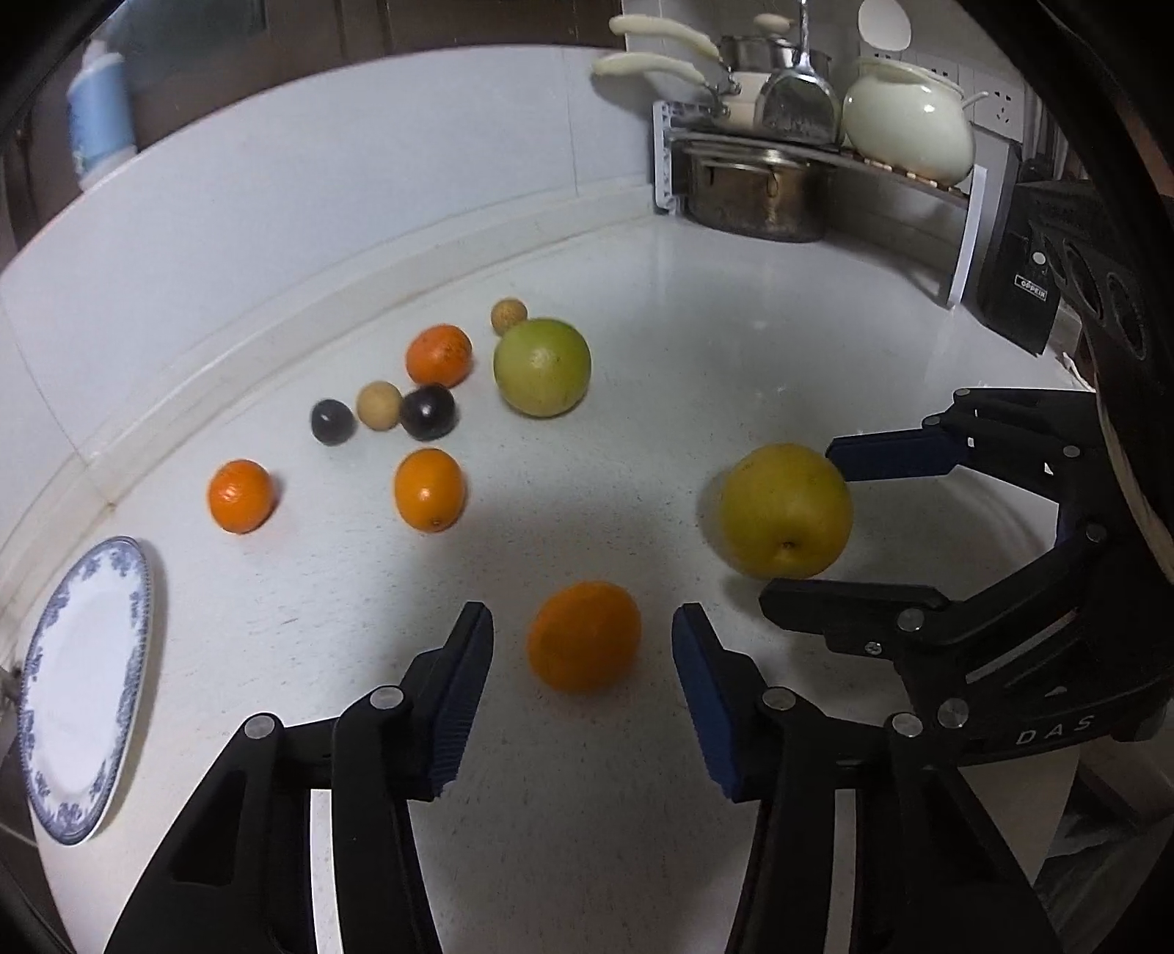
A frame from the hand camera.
Of the green fruit located at 540,359 and the steel pot located at 764,194, which is a longer way from the camera? Use a full sentence.
Answer:
Between the green fruit located at 540,359 and the steel pot located at 764,194, the one lying at greater depth is the steel pot.
From this photo, how wide is the green fruit located at 540,359 in mm? Use a full sentence.
Answer:
The green fruit located at 540,359 is roughly 48mm across.
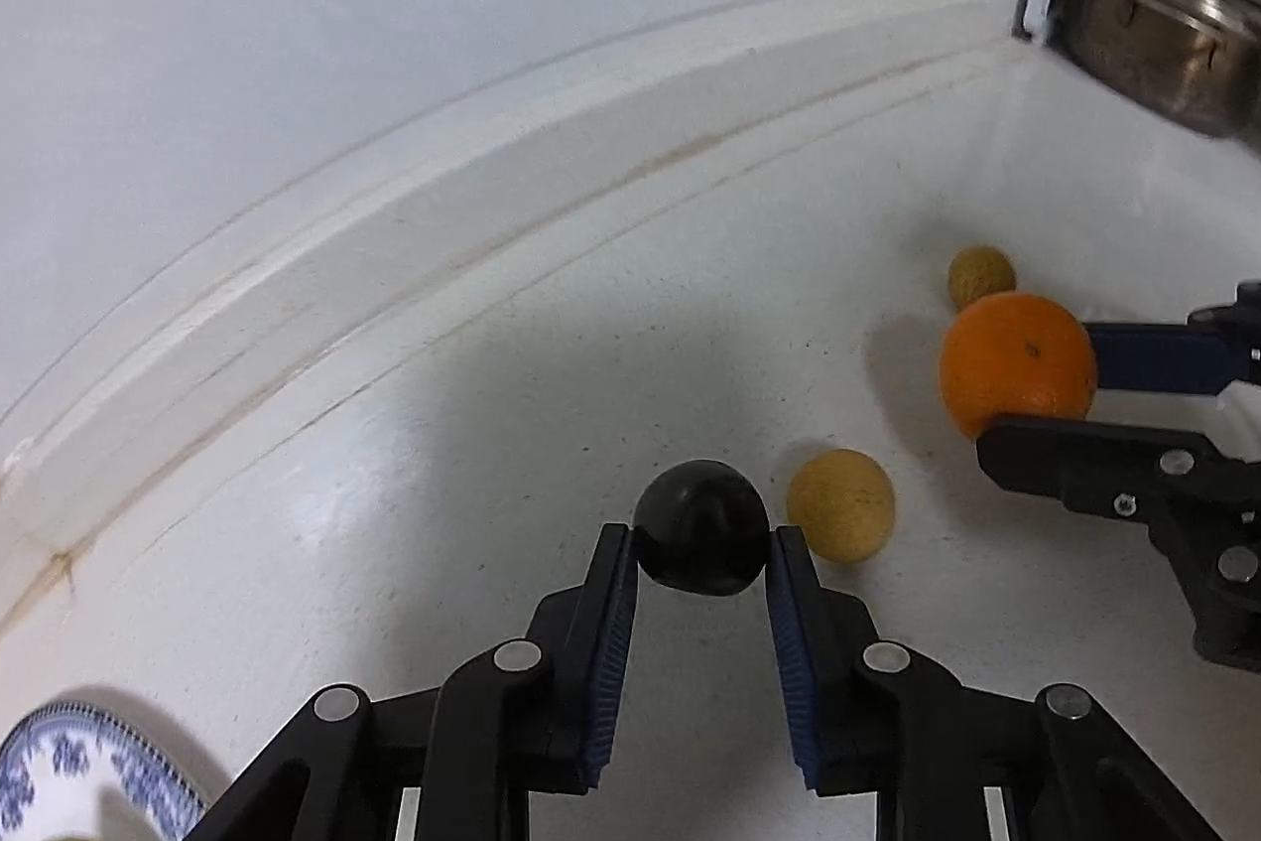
Of the steel pot located at 1151,30 and the dark round fruit located at 698,518, which is a longer way from the camera? Use a full sentence.
Answer:
Between the steel pot located at 1151,30 and the dark round fruit located at 698,518, the one lying at greater depth is the steel pot.
From this photo, how wide is the dark round fruit located at 698,518 in mm? Use a full sentence.
Answer:
The dark round fruit located at 698,518 is roughly 27mm across.
